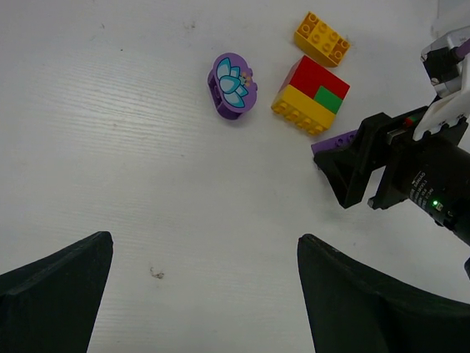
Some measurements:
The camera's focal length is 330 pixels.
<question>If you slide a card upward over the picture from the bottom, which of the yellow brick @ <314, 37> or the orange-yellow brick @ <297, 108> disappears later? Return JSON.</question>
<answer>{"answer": "the yellow brick"}</answer>
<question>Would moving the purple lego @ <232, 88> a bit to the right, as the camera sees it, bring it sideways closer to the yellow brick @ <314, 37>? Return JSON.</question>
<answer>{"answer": "yes"}</answer>
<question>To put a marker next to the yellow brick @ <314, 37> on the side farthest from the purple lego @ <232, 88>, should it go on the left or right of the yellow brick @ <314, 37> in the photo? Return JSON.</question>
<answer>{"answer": "right"}</answer>
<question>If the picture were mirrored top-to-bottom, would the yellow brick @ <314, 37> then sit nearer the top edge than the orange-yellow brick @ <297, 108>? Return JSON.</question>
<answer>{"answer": "no"}</answer>
